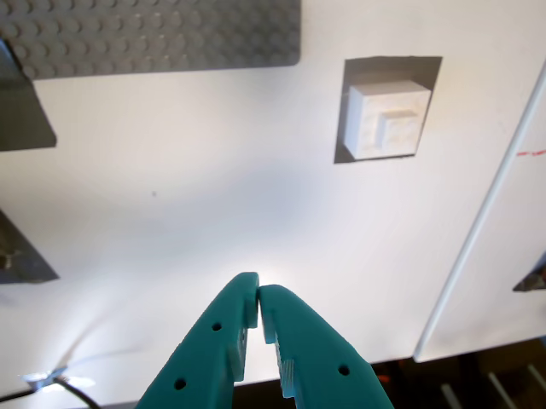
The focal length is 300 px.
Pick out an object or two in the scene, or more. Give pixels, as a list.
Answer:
- white brick (385, 118)

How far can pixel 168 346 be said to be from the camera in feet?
0.85
